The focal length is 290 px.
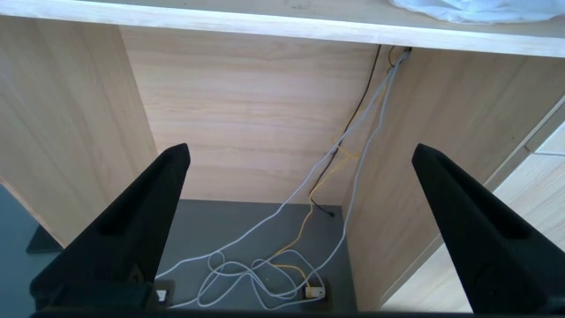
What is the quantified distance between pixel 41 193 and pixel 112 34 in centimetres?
42.7

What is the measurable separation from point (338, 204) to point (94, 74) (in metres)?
0.981

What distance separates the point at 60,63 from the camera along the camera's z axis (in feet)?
1.787

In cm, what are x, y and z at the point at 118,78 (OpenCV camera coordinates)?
(-43.0, -22.7, 75.1)

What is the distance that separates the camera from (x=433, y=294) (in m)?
0.768

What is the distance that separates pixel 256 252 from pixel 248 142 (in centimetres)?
42.7

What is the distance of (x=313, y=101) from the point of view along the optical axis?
0.906 m

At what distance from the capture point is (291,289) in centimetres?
105.8

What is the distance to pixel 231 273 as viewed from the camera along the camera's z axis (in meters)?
1.079

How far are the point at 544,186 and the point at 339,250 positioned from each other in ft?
2.577

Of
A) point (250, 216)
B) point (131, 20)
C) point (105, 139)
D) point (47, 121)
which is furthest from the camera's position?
point (250, 216)

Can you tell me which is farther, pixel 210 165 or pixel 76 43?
pixel 210 165

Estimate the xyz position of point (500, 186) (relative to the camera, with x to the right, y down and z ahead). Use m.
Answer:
(0.341, 0.033, 0.466)

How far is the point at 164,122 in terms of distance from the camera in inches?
37.88

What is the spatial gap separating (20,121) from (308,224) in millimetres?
971

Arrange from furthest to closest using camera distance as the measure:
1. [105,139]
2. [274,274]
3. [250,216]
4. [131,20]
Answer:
[250,216] > [274,274] > [105,139] > [131,20]

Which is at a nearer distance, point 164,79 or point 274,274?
point 164,79

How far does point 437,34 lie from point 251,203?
109.6 cm

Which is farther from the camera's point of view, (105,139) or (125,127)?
(125,127)

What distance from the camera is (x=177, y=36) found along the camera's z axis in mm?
763

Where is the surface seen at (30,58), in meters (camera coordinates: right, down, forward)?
(-0.419, -0.177, 0.477)

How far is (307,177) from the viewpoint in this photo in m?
1.159

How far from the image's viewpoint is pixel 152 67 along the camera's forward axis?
822 mm
